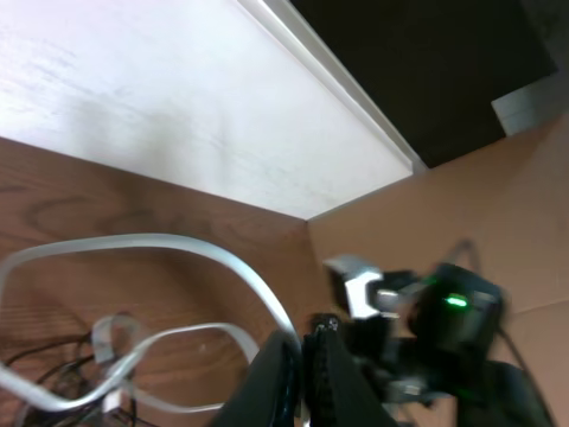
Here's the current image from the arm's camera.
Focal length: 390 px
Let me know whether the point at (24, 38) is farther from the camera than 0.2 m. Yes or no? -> Yes
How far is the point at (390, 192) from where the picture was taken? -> Approx. 1.053 m
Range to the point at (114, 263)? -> Approx. 0.580 m
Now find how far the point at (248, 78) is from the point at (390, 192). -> Approx. 0.648 m
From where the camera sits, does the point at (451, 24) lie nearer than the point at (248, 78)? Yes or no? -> No
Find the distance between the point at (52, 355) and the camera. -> Approx. 0.464 m
